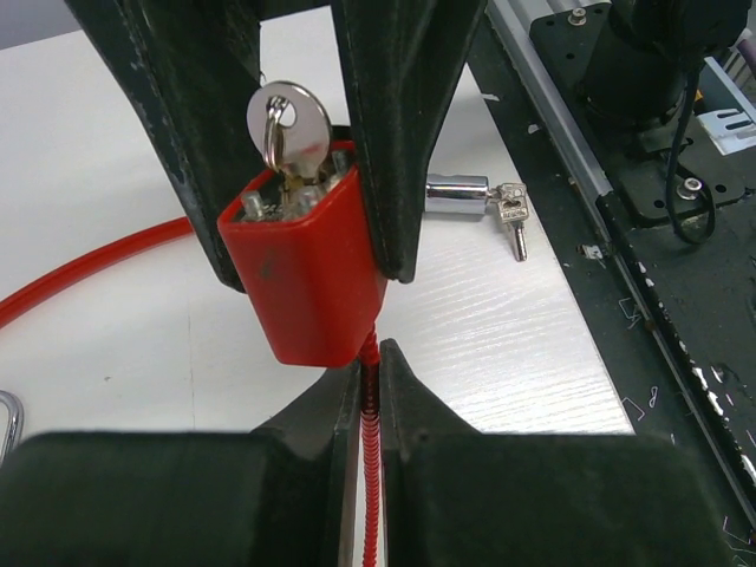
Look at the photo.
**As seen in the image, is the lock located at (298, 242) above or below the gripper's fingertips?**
above

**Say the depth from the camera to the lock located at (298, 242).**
about 7.2 centimetres

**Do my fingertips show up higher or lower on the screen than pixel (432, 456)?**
higher

